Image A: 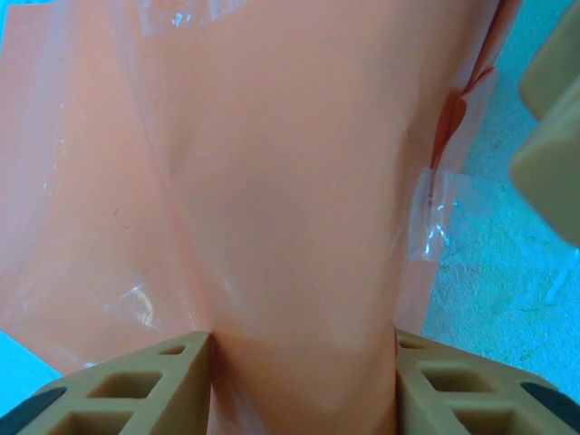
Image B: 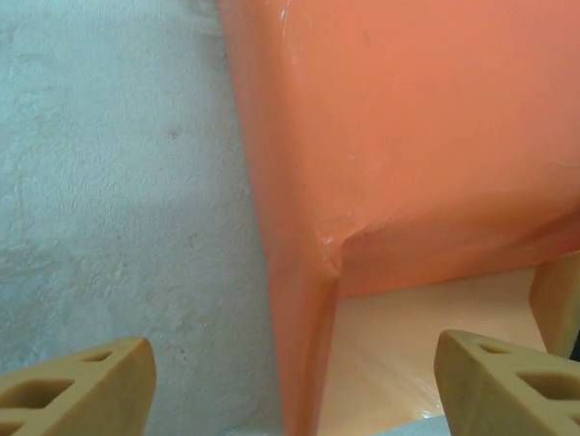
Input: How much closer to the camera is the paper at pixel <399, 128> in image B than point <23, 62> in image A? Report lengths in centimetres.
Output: 5.6
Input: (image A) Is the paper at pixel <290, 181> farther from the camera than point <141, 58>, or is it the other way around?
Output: point <141, 58>
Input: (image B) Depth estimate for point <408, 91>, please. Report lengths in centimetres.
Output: 9.9
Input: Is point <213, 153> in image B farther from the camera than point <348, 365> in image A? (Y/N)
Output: Y
